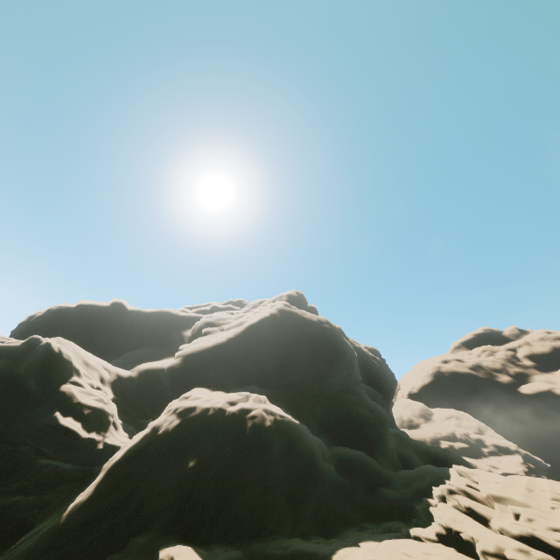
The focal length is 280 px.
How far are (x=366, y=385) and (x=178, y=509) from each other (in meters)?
38.4

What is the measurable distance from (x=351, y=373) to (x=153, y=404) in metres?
24.9

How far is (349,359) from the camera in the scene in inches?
1483

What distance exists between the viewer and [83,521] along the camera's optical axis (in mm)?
12234

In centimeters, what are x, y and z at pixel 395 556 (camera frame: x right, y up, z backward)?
(454, -1081, -1097)

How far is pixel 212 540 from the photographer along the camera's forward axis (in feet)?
39.6

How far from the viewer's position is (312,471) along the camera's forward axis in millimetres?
17219

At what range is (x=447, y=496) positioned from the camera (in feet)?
44.2

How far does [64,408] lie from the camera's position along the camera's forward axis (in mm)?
15219

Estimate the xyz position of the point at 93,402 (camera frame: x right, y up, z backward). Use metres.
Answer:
(-11.13, -7.27, -16.69)

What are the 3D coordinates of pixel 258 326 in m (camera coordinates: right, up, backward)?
(-2.56, -5.60, -33.47)

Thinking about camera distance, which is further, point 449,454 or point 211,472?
point 449,454

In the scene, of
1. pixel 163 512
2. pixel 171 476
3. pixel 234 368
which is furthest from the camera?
pixel 234 368

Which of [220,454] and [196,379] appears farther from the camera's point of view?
[196,379]

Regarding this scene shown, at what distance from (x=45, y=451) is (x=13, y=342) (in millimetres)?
8416

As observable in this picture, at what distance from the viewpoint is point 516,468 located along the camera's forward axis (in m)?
54.8

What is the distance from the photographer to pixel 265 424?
16.4m

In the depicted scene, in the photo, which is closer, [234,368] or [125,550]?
[125,550]

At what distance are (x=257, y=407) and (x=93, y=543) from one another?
9.26 metres

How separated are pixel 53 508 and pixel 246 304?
44.8 metres

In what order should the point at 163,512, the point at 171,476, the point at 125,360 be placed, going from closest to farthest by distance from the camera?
1. the point at 163,512
2. the point at 171,476
3. the point at 125,360

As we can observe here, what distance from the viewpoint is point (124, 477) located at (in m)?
13.9

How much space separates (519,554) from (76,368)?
75.3 ft
